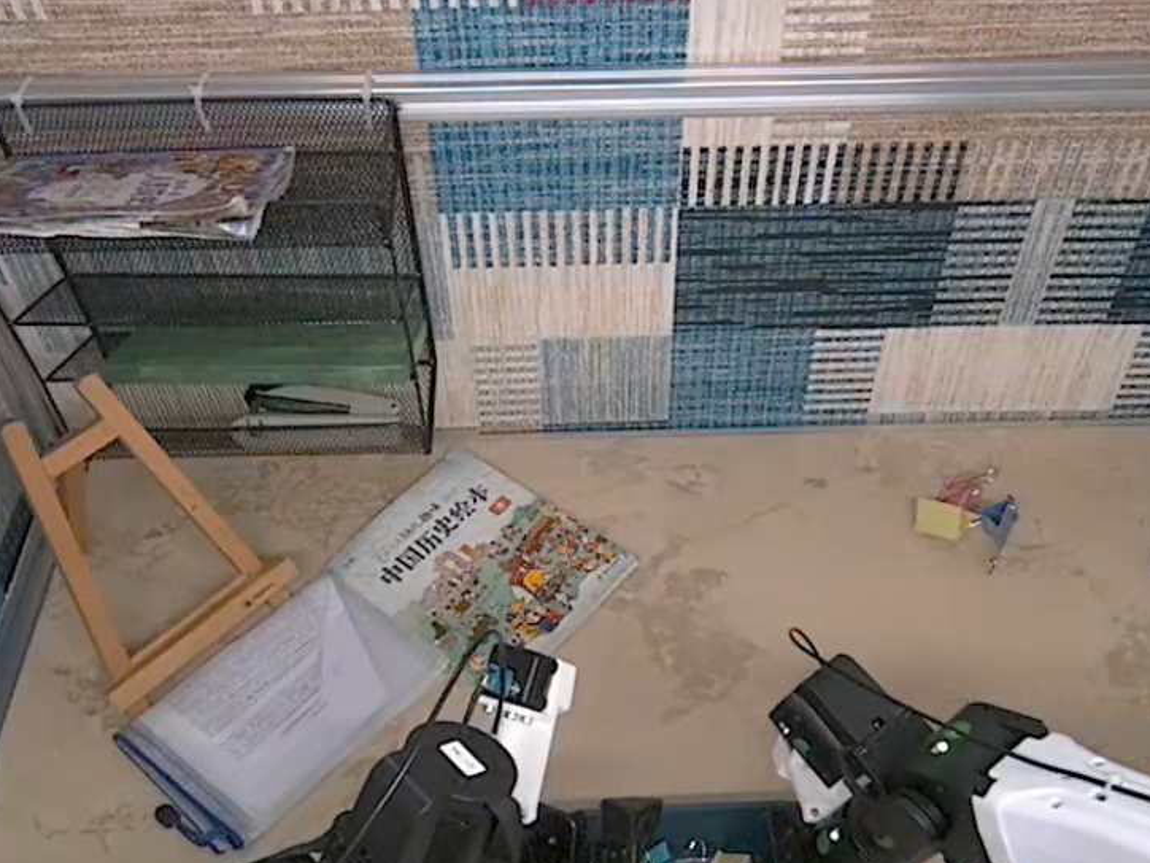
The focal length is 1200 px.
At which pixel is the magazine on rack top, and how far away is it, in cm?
(223, 193), 88.4 cm
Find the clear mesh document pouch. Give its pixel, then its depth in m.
(259, 736), 1.005 m
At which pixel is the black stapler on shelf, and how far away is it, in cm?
(266, 398), 112.4 cm
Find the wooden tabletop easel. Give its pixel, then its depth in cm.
(134, 687), 99.2 cm
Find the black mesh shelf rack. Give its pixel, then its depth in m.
(305, 332), 1.103 m
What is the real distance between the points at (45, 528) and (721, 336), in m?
0.63
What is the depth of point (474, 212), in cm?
106.5
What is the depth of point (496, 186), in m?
1.04
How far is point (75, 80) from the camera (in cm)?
94.2
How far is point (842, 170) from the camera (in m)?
1.05
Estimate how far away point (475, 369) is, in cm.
120.4
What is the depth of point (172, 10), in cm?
90.8
